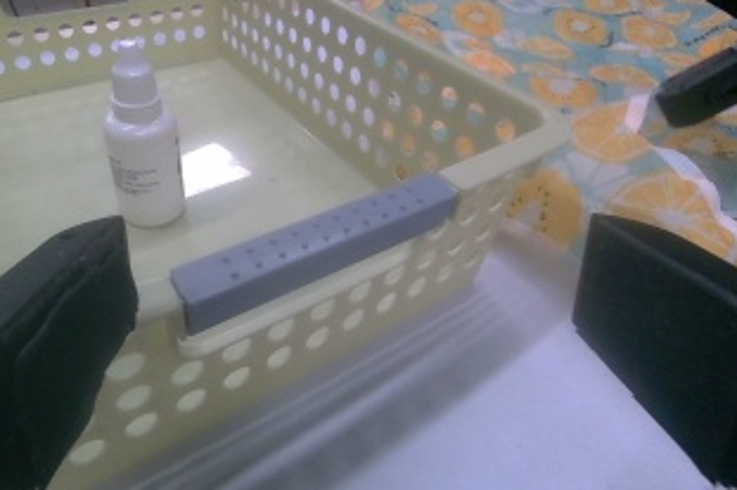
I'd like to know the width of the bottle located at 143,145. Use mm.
29 mm

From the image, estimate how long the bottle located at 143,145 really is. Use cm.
8.2 cm

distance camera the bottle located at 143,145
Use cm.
21.4 cm

